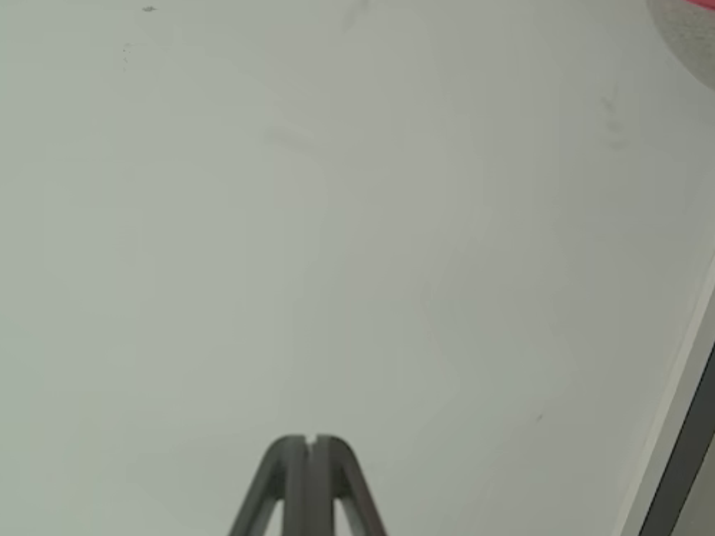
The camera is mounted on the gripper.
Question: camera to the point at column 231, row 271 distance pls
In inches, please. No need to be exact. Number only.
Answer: 25

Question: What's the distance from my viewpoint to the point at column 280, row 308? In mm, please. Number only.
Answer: 661

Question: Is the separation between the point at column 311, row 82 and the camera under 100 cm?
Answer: Yes

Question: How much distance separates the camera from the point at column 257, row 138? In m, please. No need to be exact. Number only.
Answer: 0.61

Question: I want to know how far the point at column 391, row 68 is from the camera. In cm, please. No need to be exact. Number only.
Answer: 61

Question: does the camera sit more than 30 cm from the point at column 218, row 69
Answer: Yes

